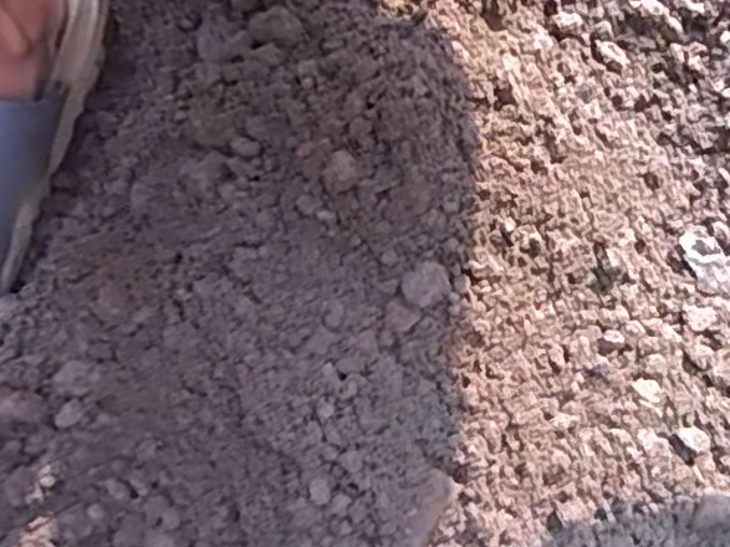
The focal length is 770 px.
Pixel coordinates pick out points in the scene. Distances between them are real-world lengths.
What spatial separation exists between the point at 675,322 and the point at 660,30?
16.1 cm

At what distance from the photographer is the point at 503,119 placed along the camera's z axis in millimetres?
347

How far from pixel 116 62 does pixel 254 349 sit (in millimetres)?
270

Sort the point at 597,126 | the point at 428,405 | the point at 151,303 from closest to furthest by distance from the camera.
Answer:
the point at 428,405
the point at 597,126
the point at 151,303

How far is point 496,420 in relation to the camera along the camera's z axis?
1.104 feet

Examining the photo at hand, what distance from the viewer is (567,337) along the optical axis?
35.6 cm

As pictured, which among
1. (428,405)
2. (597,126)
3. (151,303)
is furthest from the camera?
(151,303)

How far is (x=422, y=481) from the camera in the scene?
325 mm

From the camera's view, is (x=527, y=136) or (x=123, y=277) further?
(x=123, y=277)

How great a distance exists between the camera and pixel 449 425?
336mm

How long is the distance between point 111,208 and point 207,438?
0.564ft

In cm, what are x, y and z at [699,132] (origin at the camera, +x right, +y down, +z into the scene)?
(18.6, -7.9, 39.6)

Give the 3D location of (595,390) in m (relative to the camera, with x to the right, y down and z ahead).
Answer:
(0.109, 0.056, 0.350)

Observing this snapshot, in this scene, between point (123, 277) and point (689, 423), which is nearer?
point (689, 423)

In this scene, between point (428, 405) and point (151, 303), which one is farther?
point (151, 303)

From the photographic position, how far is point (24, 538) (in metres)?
0.45

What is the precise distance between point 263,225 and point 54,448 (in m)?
0.16

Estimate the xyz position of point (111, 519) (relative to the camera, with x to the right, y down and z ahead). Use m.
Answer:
(-0.119, 0.122, 0.430)

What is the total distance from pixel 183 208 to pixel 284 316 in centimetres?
11.0

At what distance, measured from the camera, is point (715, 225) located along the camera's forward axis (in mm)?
390

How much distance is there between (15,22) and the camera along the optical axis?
0.46 meters

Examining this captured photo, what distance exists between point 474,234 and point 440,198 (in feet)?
0.07

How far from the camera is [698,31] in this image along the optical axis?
39.1cm
